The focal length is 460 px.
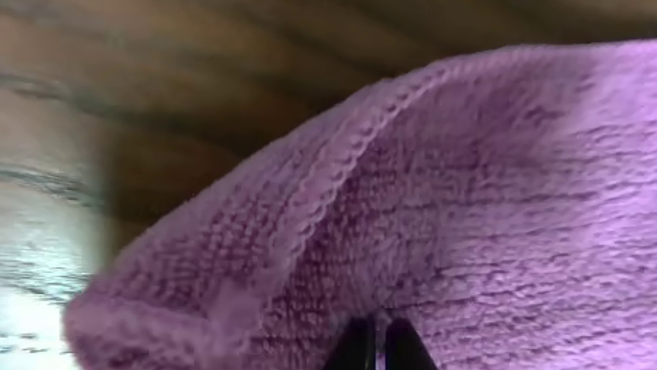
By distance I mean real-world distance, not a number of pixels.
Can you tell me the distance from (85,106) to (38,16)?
0.01 metres

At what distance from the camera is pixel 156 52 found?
3.20 inches

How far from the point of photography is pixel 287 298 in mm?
88

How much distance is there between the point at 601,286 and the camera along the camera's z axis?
104 mm

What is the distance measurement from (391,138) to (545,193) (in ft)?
0.13

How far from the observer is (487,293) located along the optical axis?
99mm

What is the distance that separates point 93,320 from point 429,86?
66 millimetres

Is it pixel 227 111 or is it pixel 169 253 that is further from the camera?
pixel 227 111

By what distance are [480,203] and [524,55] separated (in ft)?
0.10

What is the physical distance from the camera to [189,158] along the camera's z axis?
86mm

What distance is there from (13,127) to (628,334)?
13.9cm

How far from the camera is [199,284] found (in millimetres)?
63

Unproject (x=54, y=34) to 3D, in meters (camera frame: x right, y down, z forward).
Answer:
(-0.044, -0.024, 0.078)

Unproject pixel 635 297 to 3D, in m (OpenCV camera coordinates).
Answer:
(0.077, 0.028, 0.107)

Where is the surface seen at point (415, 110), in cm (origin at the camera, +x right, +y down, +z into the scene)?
(1.7, -1.4, 8.5)

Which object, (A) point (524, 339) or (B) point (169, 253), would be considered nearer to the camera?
(B) point (169, 253)

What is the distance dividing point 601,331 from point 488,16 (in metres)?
0.08

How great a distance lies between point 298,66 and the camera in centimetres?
8.7

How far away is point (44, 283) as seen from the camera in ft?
0.28

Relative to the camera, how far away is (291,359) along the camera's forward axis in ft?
0.30
